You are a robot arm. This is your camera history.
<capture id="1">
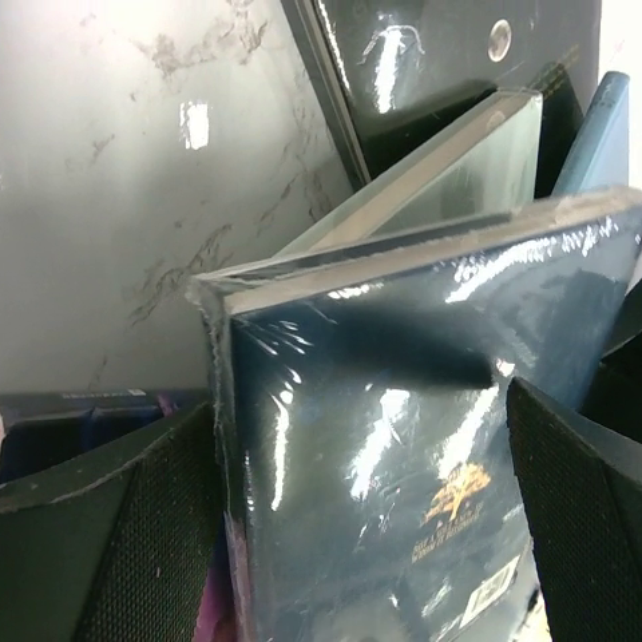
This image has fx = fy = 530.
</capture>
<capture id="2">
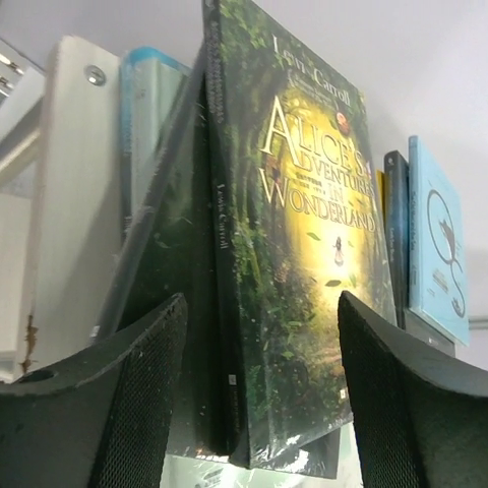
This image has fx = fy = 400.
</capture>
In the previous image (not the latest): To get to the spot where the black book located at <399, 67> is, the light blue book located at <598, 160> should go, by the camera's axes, 9 centimetres to the left, 1 centimetre up and 7 centimetres back.
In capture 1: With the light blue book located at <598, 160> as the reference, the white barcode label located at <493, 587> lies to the left in the picture.
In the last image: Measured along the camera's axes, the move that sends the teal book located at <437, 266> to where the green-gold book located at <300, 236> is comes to 17 centimetres to the left, 3 centimetres up and 24 centimetres back.
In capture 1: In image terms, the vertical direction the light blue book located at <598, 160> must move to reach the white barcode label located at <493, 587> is down.
